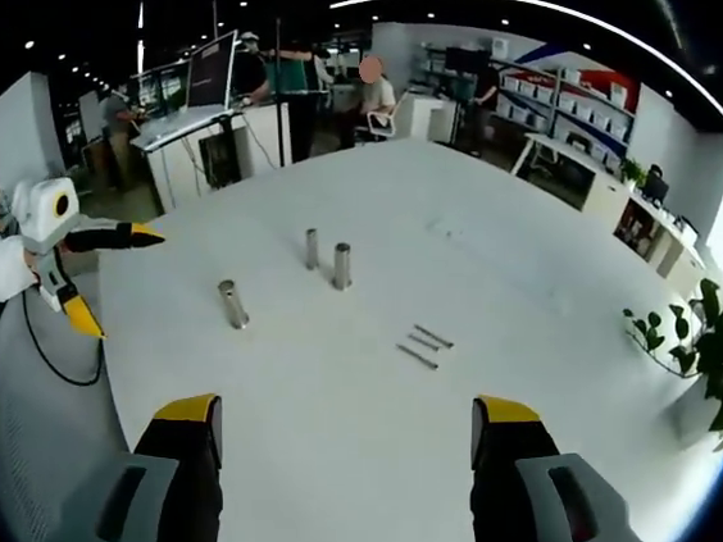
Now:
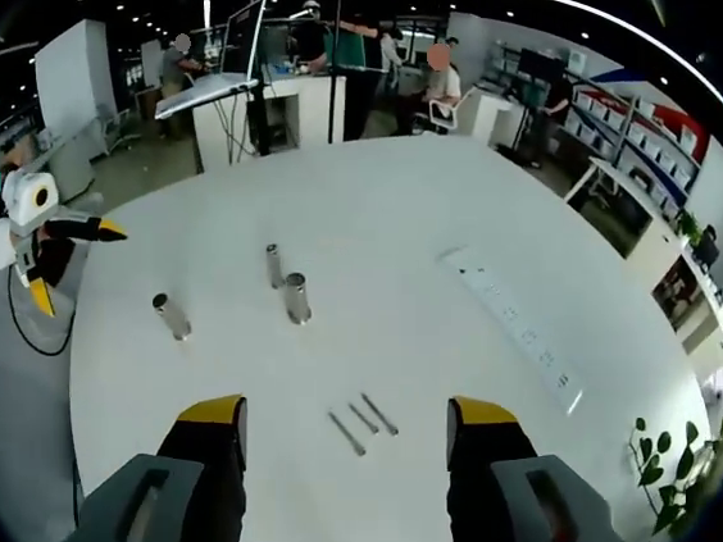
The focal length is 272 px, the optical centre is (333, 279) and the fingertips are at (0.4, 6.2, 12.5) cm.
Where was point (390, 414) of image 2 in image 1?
[442, 334]
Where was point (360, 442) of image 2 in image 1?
[429, 359]
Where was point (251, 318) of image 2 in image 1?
[301, 294]
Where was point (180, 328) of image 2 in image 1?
[239, 317]
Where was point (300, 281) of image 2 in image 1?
[346, 248]
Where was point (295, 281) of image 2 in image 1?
[342, 248]
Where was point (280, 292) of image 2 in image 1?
[317, 270]
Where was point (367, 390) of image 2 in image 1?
[418, 321]
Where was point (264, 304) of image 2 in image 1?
[307, 280]
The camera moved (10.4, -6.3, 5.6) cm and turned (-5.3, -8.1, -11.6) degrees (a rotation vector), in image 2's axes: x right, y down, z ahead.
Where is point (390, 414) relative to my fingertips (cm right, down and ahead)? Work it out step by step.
Same point in image 1: (442, 334)
Lens distortion: large, but it mostly cancels out here
Corrected for the turn = (442, 334) rotated by (5.3, 8.1, 11.6) degrees = (475, 337)
Disparity in x = 475 − 390 = 85 px
Pixels from centre = 475 − 333 = 142 px
Depth = (focal length × move right − pixels from centre × move ahead) / disparity = (272 × 10.4 − 142 × 5.6) / 85 = (2828.8 − 795.2) / 85 = 2033.6 / 85 = 23.9 cm
Right of the camera ≈ 5.6 cm
Down from the camera ≈ 13.1 cm
Offset = (right, down, depth) − fingertips = (5.6, 13.1, 23.9) − (0.4, 6.2, 12.5) = (5.2, 6.9, 11.4) cm
Is that point where the fingertips would close? no
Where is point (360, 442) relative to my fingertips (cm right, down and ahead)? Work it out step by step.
Same point in image 1: (429, 359)
Lens distortion: large, but it mostly cancels out here
Corrected for the turn = (429, 359) rotated by (5.3, 8.1, 11.6) degrees = (455, 358)
Disparity in x = 455 − 360 = 95 px
Pixels from centre = 455 − 333 = 122 px
Depth = (focal length × move right − pixels from centre × move ahead) / disparity = (272 × 10.4 − 122 × 5.6) / 95 = (2828.8 − 683.2) / 95 = 2145.6 / 95 = 22.6 cm
Right of the camera ≈ 2.6 cm
Down from the camera ≈ 15.6 cm
Offset = (right, down, depth) − fingertips = (2.6, 15.6, 22.6) − (0.4, 6.2, 12.5) = (2.2, 9.4, 10.1) cm
Is that point where the fingertips would close? no
